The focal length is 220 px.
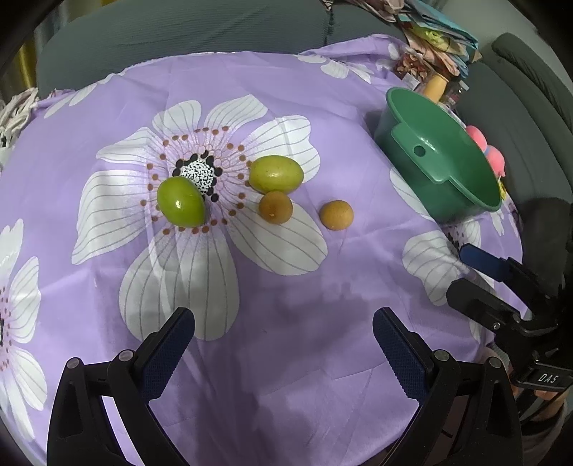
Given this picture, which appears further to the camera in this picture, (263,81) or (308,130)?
(263,81)

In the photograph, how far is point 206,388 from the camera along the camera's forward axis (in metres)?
0.115

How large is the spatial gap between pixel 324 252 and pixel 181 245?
11.3 cm

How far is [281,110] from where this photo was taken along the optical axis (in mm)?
208

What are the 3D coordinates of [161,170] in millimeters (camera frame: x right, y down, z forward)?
(-106, -64, 158)

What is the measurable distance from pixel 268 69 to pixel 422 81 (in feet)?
1.470

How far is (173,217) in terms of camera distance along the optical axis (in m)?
0.145

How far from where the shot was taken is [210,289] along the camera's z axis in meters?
0.148

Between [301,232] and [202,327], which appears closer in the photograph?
[202,327]

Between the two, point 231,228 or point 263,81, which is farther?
point 263,81

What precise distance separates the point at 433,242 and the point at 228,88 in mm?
302

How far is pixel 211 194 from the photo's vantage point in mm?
178

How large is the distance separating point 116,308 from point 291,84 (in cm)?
36.3

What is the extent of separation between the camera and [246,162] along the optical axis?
18.9 centimetres

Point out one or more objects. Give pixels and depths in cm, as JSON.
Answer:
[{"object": "green fruit", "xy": [180, 202], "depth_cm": 14.2}, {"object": "yellow-green fruit", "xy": [276, 173], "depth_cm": 16.8}, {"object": "brown fruit", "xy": [274, 207], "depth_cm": 16.3}, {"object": "purple floral cloth", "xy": [286, 287], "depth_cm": 16.0}]

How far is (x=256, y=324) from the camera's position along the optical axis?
14.4 cm

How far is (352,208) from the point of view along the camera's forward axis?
0.199m

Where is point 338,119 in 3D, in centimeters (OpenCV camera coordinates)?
(6.0, -14.2, 21.5)
